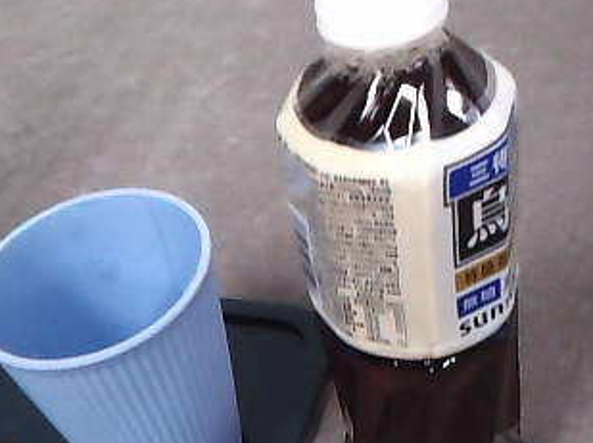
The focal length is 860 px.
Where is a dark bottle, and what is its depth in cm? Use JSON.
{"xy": [405, 236], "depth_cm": 21.3}
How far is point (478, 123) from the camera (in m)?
0.202
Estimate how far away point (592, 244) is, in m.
0.394
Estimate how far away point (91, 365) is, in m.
0.257
